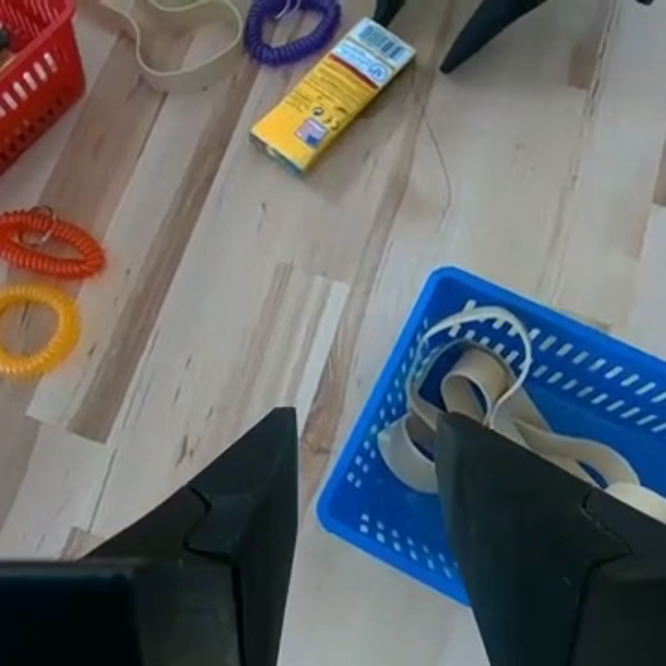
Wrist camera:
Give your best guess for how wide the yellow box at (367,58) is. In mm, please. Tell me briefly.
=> About 36 millimetres across.
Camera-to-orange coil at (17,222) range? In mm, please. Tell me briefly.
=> Around 311 millimetres.
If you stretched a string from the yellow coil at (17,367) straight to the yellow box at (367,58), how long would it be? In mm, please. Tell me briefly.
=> ~241 millimetres
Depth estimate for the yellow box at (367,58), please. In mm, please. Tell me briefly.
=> Estimated at 318 millimetres.
